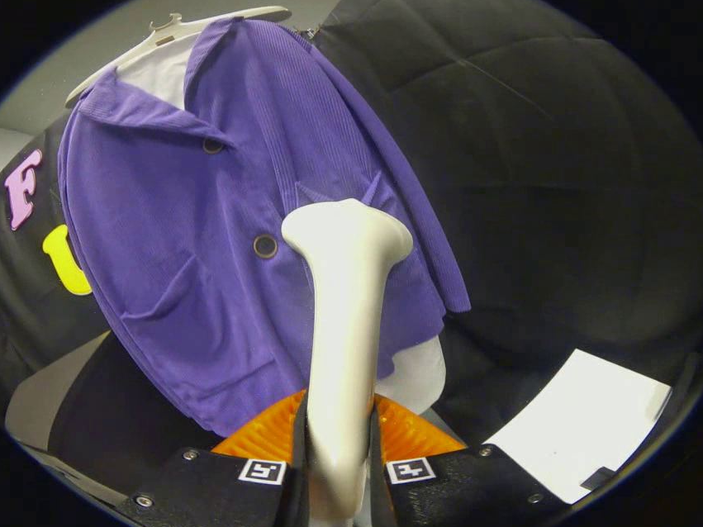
> how far is it the garment steamer near [343, 315] to the purple shirt near [195, 242]
No need to be exact.
19 centimeters
> For the purple shirt near [195, 242] and the garment steamer near [343, 315], how much farther from the camera is the first? No need to be exact.
11 centimeters
> how far point [335, 187] from point [454, 197]
No need to be exact.
58 centimeters
> Kindly provide the distance between point [486, 149] and point [243, 367]. No need to be exact.
72 centimeters
